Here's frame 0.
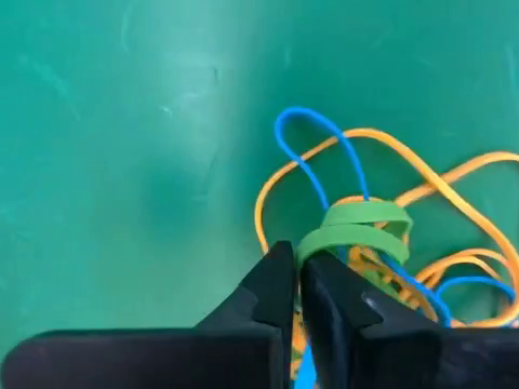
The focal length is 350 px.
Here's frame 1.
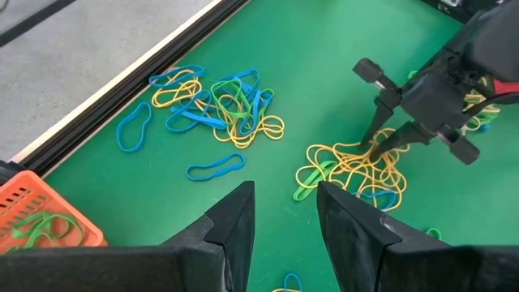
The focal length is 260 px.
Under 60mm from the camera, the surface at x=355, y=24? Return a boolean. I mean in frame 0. false
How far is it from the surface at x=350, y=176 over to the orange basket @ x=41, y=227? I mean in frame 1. Just about 379mm.
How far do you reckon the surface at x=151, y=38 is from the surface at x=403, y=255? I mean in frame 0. I get 101mm.
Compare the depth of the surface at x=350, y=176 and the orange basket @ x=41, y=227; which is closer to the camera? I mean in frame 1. The orange basket @ x=41, y=227 sits closer.
